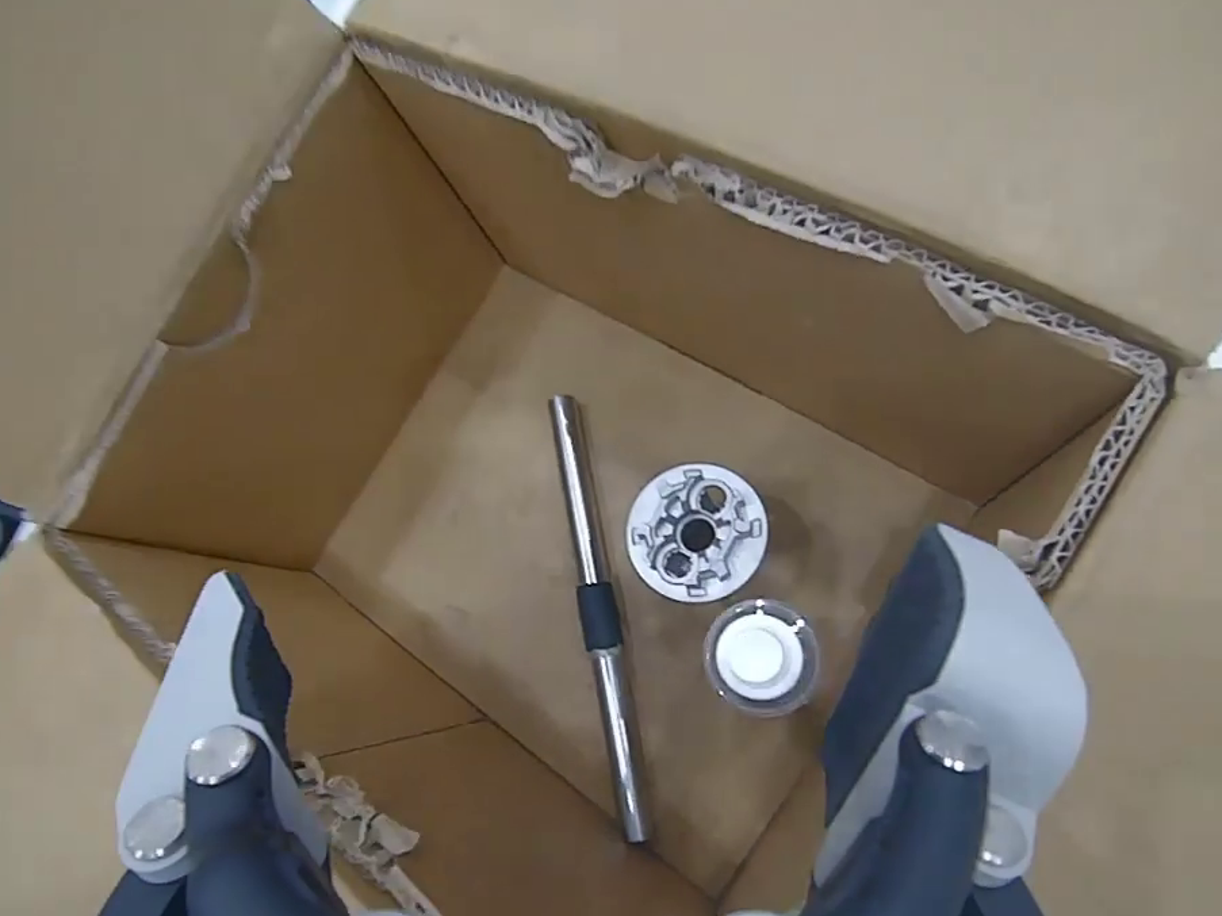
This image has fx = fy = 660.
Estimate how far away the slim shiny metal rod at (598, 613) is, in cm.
32.1
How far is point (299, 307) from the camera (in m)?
0.302
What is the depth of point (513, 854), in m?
0.242
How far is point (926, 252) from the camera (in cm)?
17.4
